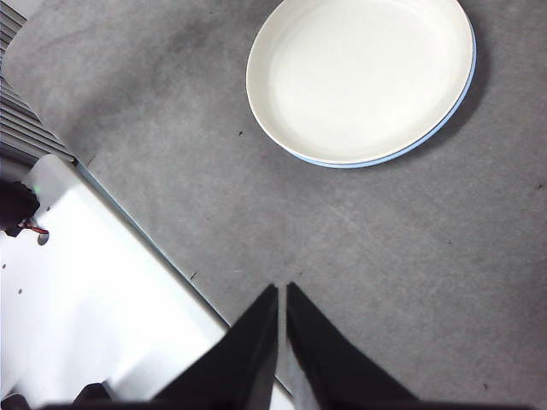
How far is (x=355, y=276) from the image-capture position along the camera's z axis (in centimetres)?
32.8

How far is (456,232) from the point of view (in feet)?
1.007

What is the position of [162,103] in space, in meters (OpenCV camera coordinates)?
(-0.142, -0.122, 0.469)

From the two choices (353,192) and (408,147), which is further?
(353,192)

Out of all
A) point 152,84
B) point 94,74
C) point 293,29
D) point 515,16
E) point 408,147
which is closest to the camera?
point 408,147

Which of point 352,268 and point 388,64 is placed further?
point 388,64

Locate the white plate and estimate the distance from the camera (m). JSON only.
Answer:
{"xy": [359, 77], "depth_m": 0.374}

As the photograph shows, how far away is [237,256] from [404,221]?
159 millimetres

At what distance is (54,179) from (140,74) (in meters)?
0.175

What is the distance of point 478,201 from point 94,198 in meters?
0.409

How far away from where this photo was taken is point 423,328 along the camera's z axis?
29.8 cm

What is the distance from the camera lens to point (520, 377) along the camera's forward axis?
0.268 m

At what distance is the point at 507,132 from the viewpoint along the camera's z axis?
314 millimetres

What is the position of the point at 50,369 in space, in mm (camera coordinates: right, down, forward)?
(-247, 179, 416)

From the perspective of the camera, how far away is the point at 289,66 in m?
0.408

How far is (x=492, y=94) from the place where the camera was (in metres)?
0.327

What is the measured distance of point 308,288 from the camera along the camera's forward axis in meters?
0.340

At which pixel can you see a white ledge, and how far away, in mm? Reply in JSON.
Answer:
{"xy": [78, 299], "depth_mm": 428}

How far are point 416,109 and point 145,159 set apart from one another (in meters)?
0.302
